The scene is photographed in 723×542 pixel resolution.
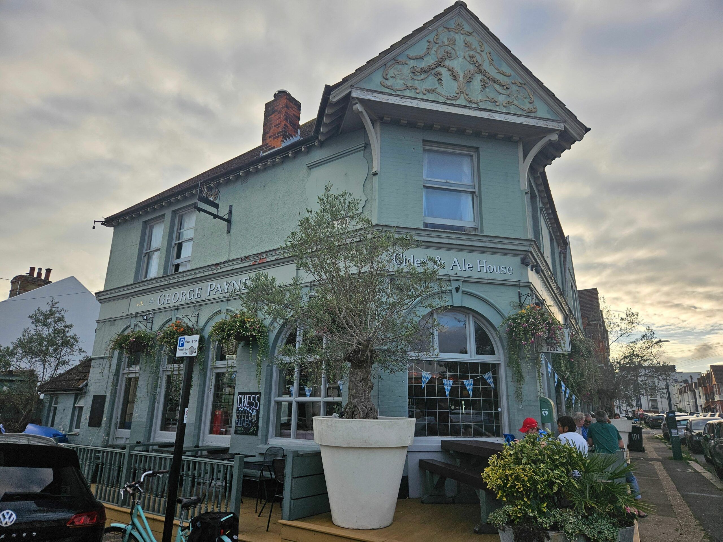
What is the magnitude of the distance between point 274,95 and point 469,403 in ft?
34.3

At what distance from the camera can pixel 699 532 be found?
7.73 metres

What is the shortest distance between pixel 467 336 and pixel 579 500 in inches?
199

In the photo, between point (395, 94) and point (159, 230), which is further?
point (159, 230)

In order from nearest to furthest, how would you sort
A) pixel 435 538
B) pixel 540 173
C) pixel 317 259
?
1. pixel 435 538
2. pixel 317 259
3. pixel 540 173

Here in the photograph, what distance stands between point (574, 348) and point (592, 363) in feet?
13.2

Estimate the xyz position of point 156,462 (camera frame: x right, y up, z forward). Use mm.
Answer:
(-3174, -2973, 7461)

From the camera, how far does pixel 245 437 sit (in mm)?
10242

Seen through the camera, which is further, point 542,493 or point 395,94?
point 395,94

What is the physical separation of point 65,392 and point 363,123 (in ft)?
44.4

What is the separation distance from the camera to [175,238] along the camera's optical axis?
14.3 metres

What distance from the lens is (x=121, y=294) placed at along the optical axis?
1454 centimetres

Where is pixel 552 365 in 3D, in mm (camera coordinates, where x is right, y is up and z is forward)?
(5148, -2546, 12977)

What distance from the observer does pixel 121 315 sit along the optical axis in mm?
14312

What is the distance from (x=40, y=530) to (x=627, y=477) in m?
7.17

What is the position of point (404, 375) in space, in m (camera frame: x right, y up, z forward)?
(0.79, -1.94, 8.91)

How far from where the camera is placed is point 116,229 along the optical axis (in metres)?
16.1

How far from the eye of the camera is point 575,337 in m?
16.3

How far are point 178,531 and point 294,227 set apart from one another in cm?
701

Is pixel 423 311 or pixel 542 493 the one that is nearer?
pixel 542 493

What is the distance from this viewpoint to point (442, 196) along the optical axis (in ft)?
34.0

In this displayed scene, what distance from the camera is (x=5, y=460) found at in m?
4.37

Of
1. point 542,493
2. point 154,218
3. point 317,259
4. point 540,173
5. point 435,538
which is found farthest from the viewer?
point 154,218
